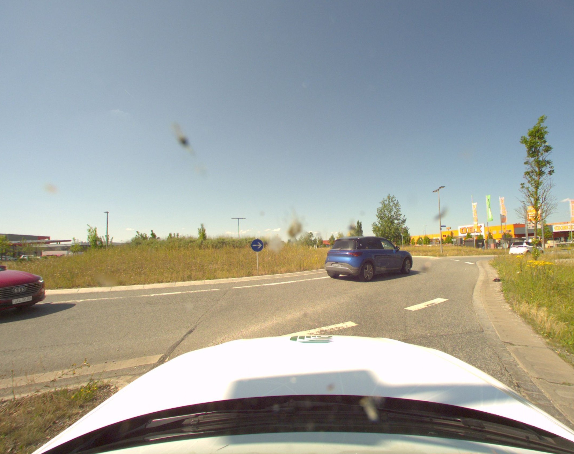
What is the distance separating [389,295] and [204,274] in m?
8.38

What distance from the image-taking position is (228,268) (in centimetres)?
1141

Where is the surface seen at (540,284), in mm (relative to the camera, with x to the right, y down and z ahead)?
(6232, 1390, 5873)

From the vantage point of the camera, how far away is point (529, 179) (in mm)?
10527

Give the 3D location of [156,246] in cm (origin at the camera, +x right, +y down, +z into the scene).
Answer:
(-841, 129, 1766)

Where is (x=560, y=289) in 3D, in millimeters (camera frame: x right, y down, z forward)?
(6653, 1494, 5751)

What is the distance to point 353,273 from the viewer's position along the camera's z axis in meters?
8.74

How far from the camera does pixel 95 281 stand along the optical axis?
1006 cm

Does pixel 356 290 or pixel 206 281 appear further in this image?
pixel 206 281

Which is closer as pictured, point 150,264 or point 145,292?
point 145,292

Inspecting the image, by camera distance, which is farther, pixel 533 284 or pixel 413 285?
pixel 413 285

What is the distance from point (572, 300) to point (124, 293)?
38.4 feet

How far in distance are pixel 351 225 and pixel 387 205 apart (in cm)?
2508

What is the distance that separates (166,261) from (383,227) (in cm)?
4241

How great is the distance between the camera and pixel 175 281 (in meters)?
10.3

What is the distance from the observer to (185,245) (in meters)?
17.2

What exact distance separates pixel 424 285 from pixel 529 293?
8.29ft

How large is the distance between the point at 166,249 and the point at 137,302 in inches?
387

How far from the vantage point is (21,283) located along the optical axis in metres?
6.80

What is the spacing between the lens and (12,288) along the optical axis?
21.7ft

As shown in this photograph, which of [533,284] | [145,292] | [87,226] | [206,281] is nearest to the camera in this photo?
[533,284]

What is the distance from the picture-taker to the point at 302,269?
12.3m

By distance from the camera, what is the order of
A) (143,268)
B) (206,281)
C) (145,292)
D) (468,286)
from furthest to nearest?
1. (143,268)
2. (206,281)
3. (145,292)
4. (468,286)
